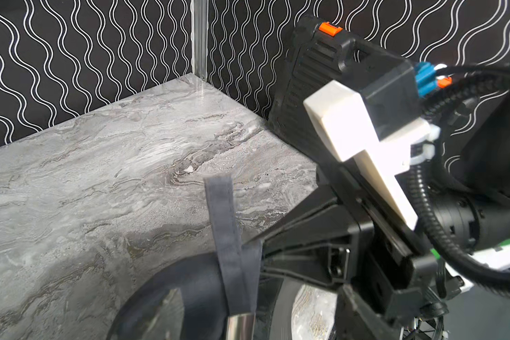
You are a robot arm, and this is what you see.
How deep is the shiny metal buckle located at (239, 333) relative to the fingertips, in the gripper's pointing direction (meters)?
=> about 0.025 meters
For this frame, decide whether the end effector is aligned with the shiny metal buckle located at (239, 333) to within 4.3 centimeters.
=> no
